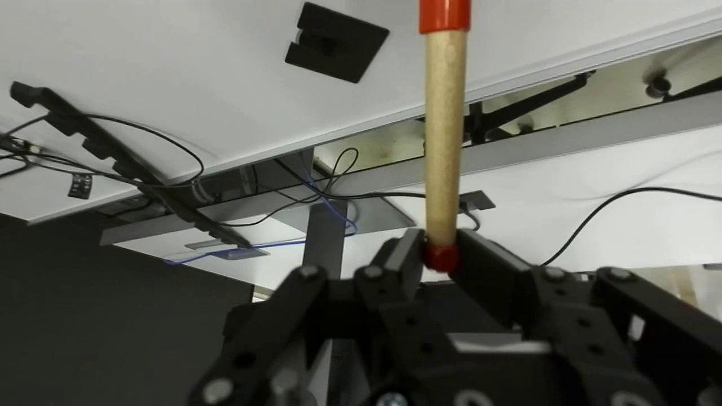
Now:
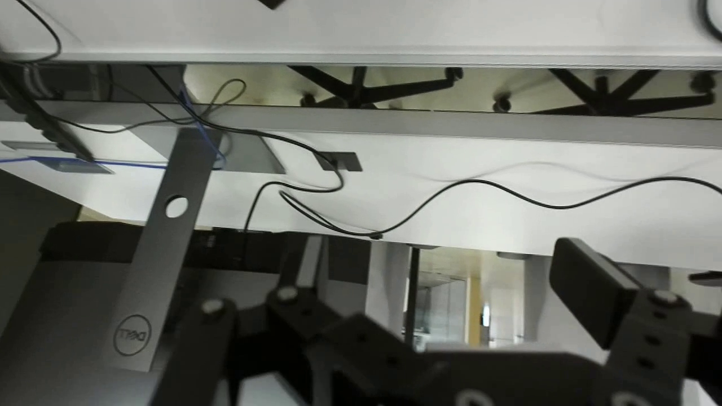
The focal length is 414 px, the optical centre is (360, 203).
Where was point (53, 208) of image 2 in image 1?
[233, 293]
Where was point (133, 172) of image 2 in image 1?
[284, 250]
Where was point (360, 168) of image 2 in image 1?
[492, 204]
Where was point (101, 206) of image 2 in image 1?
[267, 282]
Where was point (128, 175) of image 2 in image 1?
[281, 253]
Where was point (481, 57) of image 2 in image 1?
[599, 55]
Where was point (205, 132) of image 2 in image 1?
[331, 204]
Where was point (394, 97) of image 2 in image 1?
[521, 114]
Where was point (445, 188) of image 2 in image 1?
[602, 205]
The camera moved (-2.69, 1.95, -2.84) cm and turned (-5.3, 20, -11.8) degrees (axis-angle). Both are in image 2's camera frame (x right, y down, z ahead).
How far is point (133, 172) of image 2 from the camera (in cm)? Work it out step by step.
In image 1: (284, 250)
Lens distortion: small
With the camera's turn undone = (284, 250) rotated by (5.3, -20, 11.8) degrees = (113, 180)
Shift in x = 113 - 133 = -20 px
Pixels from centre = 113 - 360 = -247 px
Depth = (focal length * move right - pixels from centre * move ahead) / shift = (414 * (-2.69) - (-247) * (-2.84)) / (-20) = (-1113.66 - 701.48) / (-20) = -1815.14 / (-20) = 90.8 cm
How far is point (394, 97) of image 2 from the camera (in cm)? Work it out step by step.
In image 1: (521, 114)
Lens distortion: small
With the camera's turn undone = (521, 114) rotated by (5.3, -20, 11.8) degrees = (389, 100)
Shift in x = 389 - 394 = -5 px, too small to triangulate
Estimated depth ~ 163.5 cm
